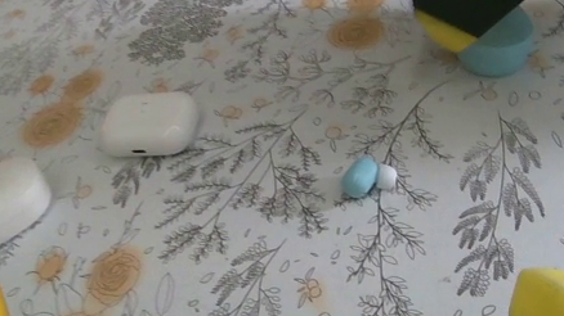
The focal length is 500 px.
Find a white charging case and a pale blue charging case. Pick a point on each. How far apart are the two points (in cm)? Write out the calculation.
White charging case: pixel (4, 199), depth ≈ 26.7 cm
Pale blue charging case: pixel (502, 52), depth ≈ 27.5 cm
Offset across the image ≈ 28.2 cm
Depth offset = 27.5 − 26.7 = 0.8 cm
Total distance = √(offset across the image² + depth offset²) = √(28.2² + 0.8²) = 28.2 cm
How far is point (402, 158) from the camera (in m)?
0.26
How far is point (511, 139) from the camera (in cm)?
25.5
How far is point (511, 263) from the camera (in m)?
0.21
